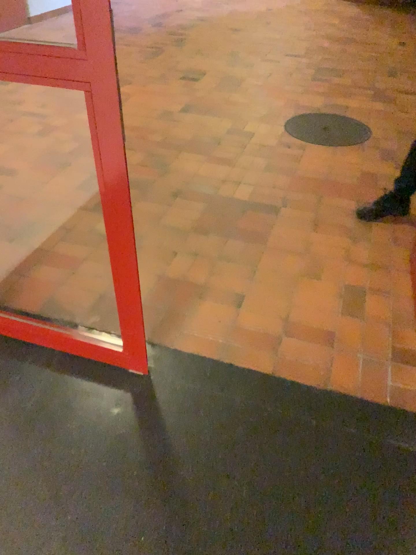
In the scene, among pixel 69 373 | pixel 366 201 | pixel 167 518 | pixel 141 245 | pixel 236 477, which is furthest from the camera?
pixel 366 201

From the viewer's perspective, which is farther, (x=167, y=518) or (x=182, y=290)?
(x=182, y=290)

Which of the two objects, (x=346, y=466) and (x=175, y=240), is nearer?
(x=346, y=466)

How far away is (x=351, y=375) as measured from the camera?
1.72 meters

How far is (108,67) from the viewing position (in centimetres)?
104

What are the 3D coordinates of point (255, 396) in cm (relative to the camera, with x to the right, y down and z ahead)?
(17, 44, 164)

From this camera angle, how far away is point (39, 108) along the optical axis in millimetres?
2109

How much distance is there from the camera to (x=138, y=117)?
3.84 metres

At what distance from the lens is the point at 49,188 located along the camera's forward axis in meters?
2.31

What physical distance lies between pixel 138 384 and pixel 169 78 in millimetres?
3898

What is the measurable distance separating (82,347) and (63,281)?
506 millimetres

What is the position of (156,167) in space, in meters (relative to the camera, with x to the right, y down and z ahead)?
(-0.34, -0.69, 3.08)

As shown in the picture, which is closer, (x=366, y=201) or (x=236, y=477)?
(x=236, y=477)

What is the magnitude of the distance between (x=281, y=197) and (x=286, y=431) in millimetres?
1590

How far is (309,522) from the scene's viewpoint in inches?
51.4

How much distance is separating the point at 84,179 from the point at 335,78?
323 centimetres

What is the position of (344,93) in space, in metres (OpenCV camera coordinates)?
(1.30, -1.69, 4.39)

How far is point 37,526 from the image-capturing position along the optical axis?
1298 mm

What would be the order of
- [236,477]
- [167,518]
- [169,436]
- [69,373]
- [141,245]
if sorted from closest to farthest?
[167,518] → [236,477] → [169,436] → [69,373] → [141,245]

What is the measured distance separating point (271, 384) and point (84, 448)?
0.68m

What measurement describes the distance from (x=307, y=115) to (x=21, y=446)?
3.39 m

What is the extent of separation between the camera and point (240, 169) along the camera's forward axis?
3.07 metres

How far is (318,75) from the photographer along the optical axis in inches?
188
